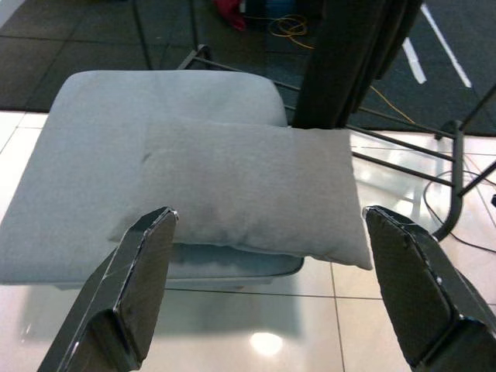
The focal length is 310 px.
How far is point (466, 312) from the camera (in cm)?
6.5
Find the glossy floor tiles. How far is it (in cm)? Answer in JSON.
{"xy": [263, 341], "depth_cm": 80.7}
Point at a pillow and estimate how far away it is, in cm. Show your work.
Pixel: (248, 194)
Endpoints: (141, 175), (357, 199)
Span in the image = √((357 − 141)² + (199 − 175)²) = 217 px
True span ≈ 36.9 cm
Depth = focal length × true span ÷ span in the image = 310 × 36.9 ÷ 217 = 52.7 cm
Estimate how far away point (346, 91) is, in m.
0.59
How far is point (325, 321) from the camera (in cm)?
84.4
